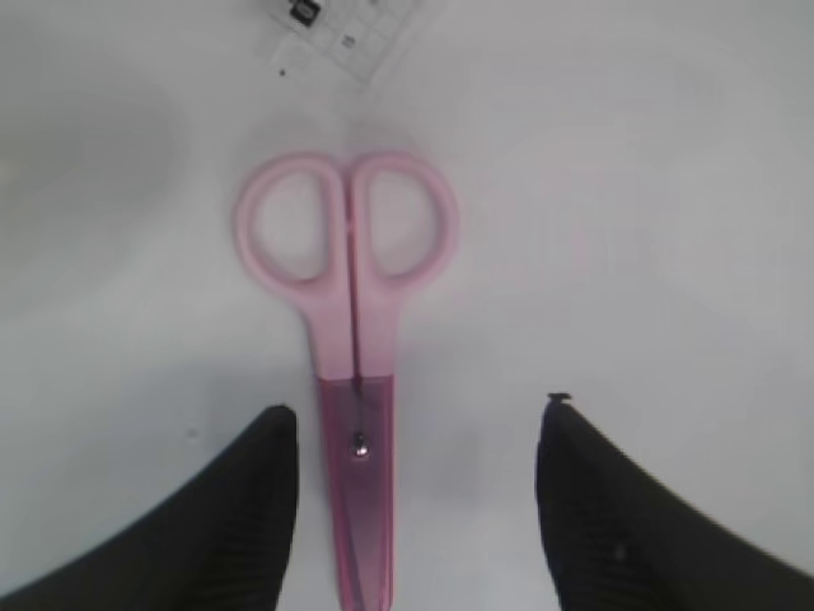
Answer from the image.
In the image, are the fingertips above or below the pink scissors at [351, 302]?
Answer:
below
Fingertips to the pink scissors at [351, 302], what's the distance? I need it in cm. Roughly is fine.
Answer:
4
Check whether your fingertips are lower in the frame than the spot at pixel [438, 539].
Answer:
no
